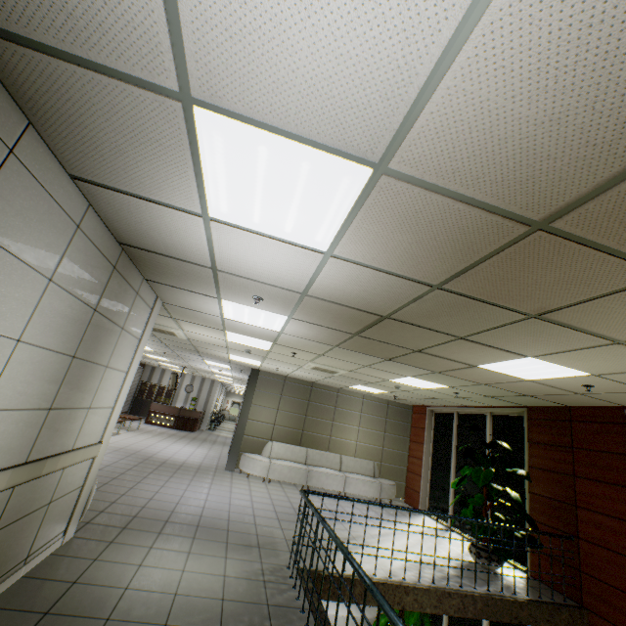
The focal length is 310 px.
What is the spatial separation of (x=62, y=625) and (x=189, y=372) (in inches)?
709

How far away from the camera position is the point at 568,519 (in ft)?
19.0

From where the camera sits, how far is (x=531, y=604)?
5.00 m

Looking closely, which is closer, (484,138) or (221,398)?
(484,138)

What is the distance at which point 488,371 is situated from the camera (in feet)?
16.5

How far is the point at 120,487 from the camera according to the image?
20.5ft

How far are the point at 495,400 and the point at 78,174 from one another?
27.8ft

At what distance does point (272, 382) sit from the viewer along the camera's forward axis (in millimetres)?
10977

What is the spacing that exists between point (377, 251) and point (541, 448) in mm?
6946

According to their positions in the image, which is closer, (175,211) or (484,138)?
(484,138)

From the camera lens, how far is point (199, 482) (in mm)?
7812

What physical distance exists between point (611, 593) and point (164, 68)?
846 cm

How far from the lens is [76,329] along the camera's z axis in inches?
115

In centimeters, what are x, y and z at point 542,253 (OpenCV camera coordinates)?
(149, -38, 203)

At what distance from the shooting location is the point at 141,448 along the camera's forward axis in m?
10.5

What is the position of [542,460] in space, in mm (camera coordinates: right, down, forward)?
(4809, 3086, 6562)

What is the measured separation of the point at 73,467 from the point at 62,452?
589 mm

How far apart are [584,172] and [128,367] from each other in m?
5.11

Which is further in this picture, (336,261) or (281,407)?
(281,407)

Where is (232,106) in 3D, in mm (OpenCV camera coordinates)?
(-380, -975, 1475)

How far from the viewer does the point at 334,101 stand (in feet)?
4.44

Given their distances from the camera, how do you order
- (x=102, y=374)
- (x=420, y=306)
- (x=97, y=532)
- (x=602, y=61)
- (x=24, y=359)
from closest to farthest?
(x=602, y=61) → (x=24, y=359) → (x=420, y=306) → (x=102, y=374) → (x=97, y=532)

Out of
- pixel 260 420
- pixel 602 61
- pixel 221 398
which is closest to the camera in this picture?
pixel 602 61
